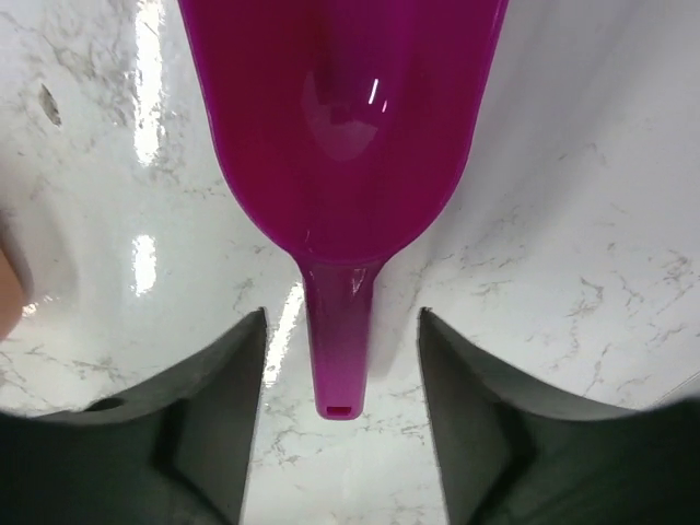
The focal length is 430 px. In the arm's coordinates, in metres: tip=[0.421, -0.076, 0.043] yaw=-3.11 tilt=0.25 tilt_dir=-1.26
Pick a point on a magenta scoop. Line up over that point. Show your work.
Magenta scoop: pixel (341, 103)
Going straight down, the gripper lands at: (344, 302)
Error right in the picture ≈ 0.001 m
Error up in the picture ≈ 0.076 m
Picture right, in the arm's axes = (cos(yaw), sin(yaw)) = (cos(-3.11), sin(-3.11)) = (-1.000, -0.032)
Picture up, in the arm's axes = (-sin(yaw), cos(yaw)) = (0.032, -1.000)
Move = error right × picture right + error up × picture up = 0.001 × (-1.000, -0.032) + 0.076 × (0.032, -1.000) = (0.001, -0.076) m
Goal = tip + move = (0.421, -0.076) + (0.001, -0.076) = (0.422, -0.152) m
Distance to move = √(0.001² + (-0.076)²) = 0.076 m
Already lined up (within 0.02 m)? 0.076 ≥ 0.02, so no
